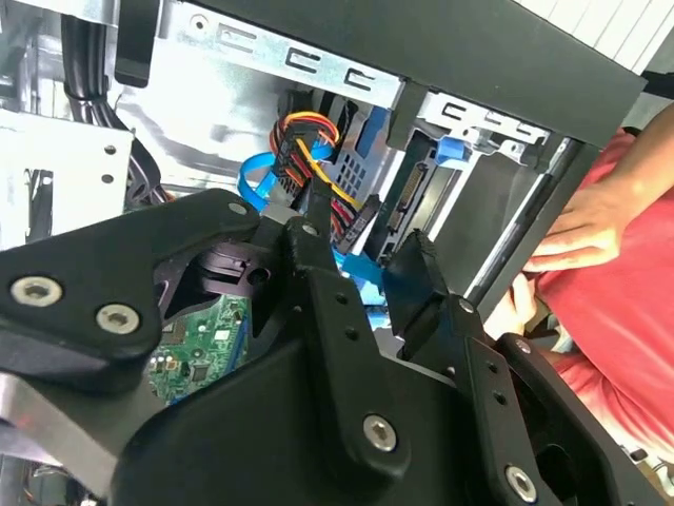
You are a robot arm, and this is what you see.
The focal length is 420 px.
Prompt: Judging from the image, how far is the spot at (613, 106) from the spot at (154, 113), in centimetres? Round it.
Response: They're about 27 cm apart.

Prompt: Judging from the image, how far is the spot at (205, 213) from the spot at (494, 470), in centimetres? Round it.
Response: They're about 8 cm apart.

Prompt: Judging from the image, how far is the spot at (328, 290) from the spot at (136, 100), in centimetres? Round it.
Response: They're about 25 cm apart.

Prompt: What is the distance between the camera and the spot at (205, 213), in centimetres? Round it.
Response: It's roughly 10 cm from the lens.

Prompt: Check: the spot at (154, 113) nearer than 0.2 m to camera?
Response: No

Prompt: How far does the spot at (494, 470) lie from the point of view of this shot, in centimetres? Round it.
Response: Roughly 7 cm from the viewpoint.

